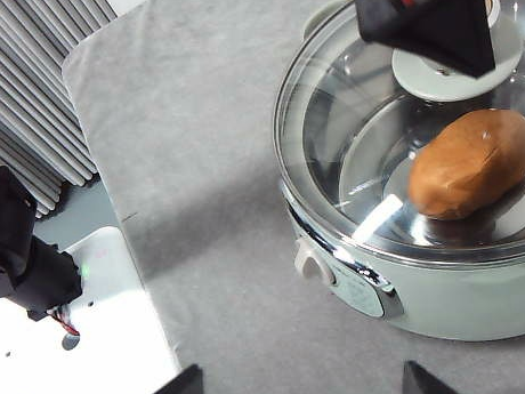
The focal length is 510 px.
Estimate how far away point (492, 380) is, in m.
0.365
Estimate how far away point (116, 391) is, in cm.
44.7
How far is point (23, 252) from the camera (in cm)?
42.6
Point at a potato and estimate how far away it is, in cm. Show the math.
Position in the image: (479, 158)
Edges: (447, 127), (496, 200)
Span in pixels = sqrt((496 - 447)^2 + (200 - 127)^2) = 88 px
Actual span ≈ 6.0 cm
Distance from the camera = focal length * actual span / span in pixels = 510 * 6.0 / 88 = 34.8 cm
